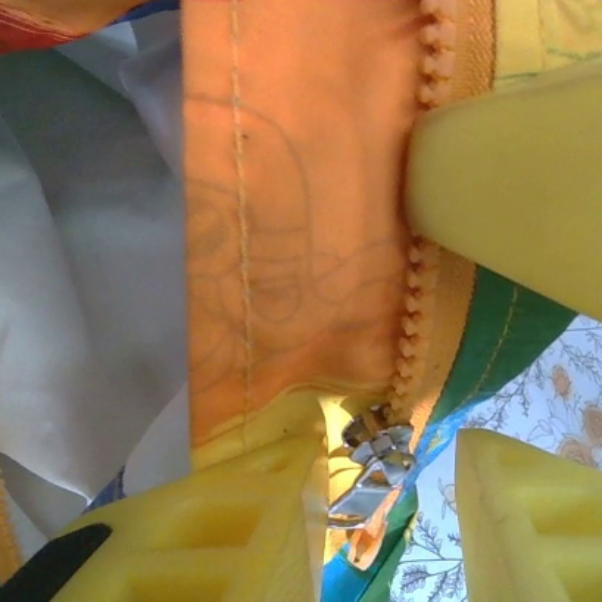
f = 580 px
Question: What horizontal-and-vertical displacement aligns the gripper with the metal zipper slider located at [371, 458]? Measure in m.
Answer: Left: 0.004 metres; up: 0.005 metres

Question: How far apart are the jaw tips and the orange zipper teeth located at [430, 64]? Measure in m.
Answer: About 0.062 metres

